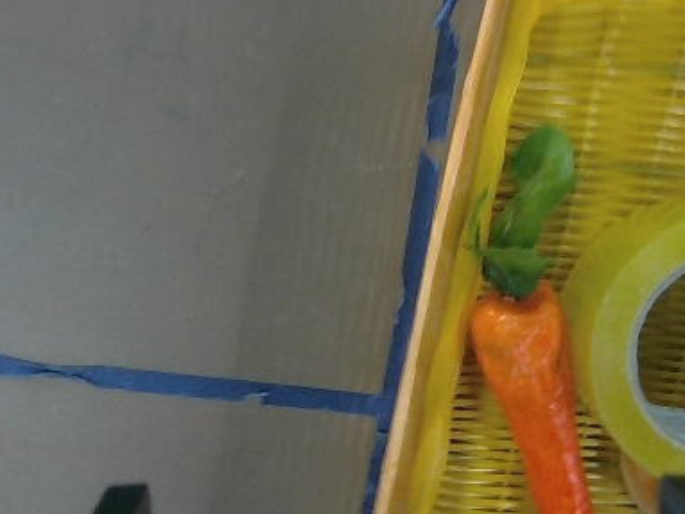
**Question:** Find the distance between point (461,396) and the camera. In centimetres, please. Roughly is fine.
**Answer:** ~36 cm.

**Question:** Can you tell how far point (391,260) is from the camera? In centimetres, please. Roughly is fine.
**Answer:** ~35 cm.

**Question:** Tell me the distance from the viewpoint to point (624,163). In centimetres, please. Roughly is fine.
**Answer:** ~34 cm.

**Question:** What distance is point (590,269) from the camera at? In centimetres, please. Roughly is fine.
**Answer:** ~34 cm.

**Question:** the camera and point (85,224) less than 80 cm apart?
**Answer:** Yes.

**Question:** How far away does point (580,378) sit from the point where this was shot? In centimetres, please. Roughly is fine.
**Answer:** ~33 cm.

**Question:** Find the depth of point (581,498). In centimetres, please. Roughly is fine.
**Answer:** ~35 cm.

